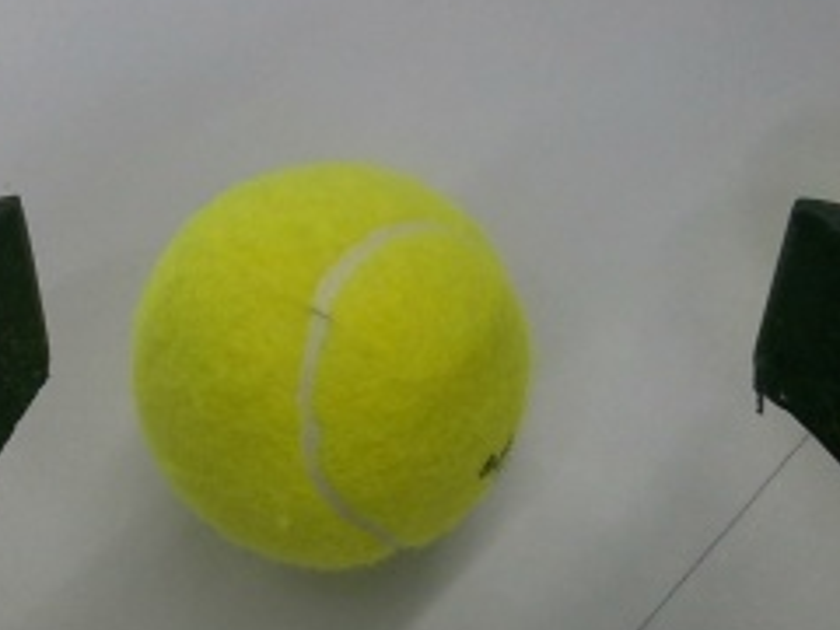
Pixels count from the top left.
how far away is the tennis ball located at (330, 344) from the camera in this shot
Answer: About 9.9 cm from the camera.
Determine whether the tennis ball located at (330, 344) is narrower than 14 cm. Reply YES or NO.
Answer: YES.
